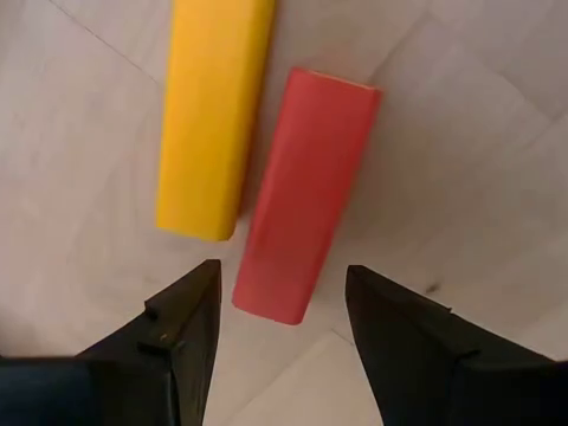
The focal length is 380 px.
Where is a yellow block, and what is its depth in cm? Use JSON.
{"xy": [220, 27], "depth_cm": 9.2}
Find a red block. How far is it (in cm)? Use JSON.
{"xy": [330, 107], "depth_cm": 9.5}
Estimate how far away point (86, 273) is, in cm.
14.7
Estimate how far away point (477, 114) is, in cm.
10.5
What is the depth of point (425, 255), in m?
0.122
